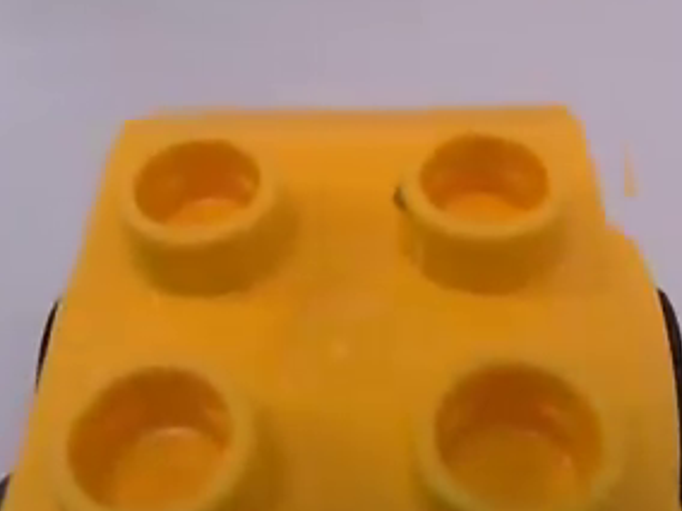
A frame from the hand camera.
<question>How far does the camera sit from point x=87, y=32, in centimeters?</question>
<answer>17.3 cm</answer>
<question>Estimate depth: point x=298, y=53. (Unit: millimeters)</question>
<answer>164 mm</answer>
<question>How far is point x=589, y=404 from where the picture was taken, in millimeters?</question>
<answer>64 mm</answer>
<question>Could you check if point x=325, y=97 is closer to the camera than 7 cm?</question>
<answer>nope</answer>
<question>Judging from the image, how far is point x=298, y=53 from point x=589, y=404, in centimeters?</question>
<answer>11.2 cm</answer>
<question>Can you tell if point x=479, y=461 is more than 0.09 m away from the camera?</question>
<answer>nope</answer>
